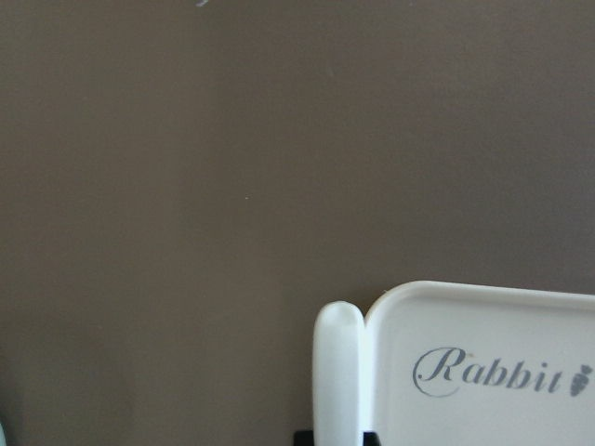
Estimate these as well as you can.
How far off is the point at (125,157) from whoever took this picture? A rough figure will do.
roughly 28 cm
i need the depth for the point at (169,34)
A rough figure will do.
roughly 27 cm
Tell me if the point at (311,138) is farther away than the point at (336,323). Reply YES or NO.
YES
What's the depth of the point at (422,177) in this frame? A rough figure will do.
roughly 24 cm
